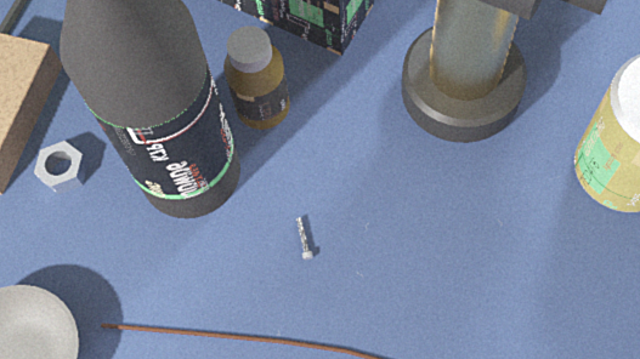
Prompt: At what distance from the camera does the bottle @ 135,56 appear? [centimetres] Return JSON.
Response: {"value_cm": 44.0}

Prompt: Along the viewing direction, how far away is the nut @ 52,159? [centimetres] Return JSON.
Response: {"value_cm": 64.2}

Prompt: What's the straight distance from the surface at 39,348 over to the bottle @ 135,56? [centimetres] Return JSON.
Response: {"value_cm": 25.5}

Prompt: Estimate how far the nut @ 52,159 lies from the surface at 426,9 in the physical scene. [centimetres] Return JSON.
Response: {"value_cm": 31.8}

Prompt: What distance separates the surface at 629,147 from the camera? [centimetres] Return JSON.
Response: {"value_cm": 53.1}

